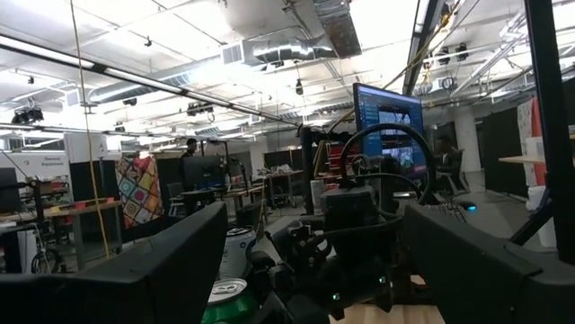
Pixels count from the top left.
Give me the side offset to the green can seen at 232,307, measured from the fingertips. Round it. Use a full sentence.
The lateral move that lines the hand up with the green can seen at 232,307 is 0.07 metres left.

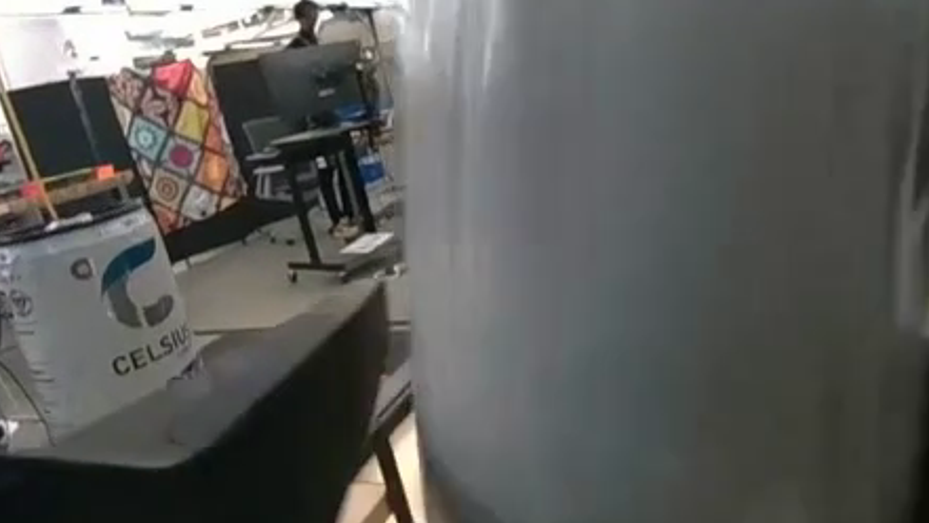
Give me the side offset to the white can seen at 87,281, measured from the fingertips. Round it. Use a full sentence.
The lateral move that lines the hand up with the white can seen at 87,281 is 0.17 metres left.

